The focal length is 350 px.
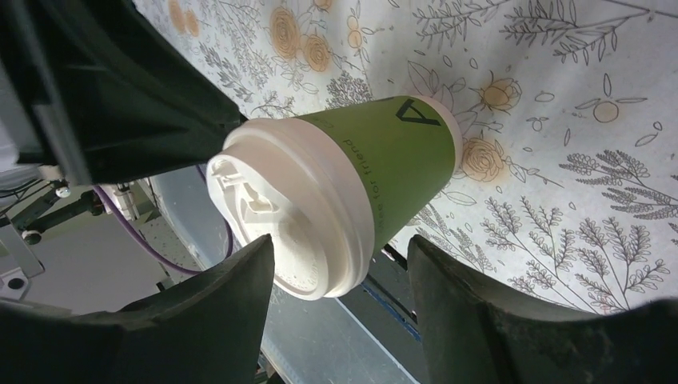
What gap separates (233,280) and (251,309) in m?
0.022

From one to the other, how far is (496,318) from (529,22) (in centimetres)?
14.9

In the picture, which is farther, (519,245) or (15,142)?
(519,245)

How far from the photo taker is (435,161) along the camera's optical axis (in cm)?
17.9

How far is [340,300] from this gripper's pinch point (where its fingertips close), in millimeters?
260

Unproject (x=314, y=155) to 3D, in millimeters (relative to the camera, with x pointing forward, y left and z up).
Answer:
(129, 10, 15)

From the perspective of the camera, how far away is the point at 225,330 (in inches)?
3.45

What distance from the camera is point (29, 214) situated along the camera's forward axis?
3.906 feet

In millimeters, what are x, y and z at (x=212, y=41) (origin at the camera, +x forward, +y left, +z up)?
(374, 142, 169)

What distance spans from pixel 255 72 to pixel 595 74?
0.279 meters

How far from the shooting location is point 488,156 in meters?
0.197

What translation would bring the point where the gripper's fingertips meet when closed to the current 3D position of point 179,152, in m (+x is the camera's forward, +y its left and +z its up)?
(0.046, 0.091, 0.043)

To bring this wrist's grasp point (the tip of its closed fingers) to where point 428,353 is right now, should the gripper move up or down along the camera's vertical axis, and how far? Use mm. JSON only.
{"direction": "down", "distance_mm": 33}

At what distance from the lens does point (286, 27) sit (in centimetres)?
27.7

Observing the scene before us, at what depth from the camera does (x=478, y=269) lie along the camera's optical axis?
23.5 cm

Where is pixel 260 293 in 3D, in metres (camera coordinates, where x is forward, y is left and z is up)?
(0.122, 0.029, -0.034)

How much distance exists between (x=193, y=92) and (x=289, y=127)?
109 mm

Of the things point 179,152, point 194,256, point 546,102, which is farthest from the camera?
point 194,256

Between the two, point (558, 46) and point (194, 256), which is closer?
point (558, 46)

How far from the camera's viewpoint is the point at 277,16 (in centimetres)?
27.9

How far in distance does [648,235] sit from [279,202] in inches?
6.53

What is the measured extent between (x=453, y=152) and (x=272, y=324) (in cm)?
53.5

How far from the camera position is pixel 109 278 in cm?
241.8

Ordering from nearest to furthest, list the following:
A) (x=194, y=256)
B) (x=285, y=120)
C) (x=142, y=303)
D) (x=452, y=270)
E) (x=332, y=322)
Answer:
(x=142, y=303) < (x=452, y=270) < (x=285, y=120) < (x=332, y=322) < (x=194, y=256)

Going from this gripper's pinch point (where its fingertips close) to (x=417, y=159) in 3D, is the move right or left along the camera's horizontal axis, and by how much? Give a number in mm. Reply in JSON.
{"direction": "right", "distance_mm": 37}

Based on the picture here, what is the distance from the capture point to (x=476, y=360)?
2.85 inches

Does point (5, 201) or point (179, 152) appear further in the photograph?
point (5, 201)
